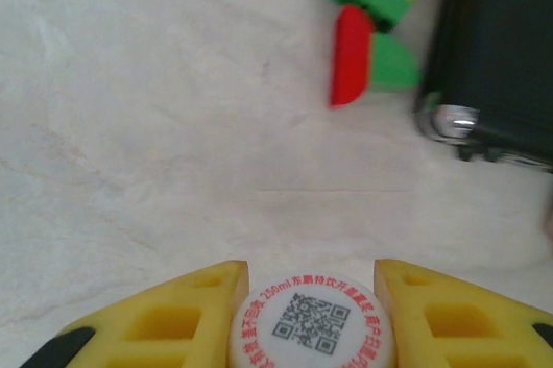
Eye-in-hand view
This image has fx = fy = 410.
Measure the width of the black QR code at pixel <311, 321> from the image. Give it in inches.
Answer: about 0.4 inches
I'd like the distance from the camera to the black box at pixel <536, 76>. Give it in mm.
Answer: about 226 millimeters
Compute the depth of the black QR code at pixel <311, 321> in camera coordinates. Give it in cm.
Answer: about 6.9 centimeters
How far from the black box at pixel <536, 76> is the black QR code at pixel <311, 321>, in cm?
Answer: about 21.1 centimeters
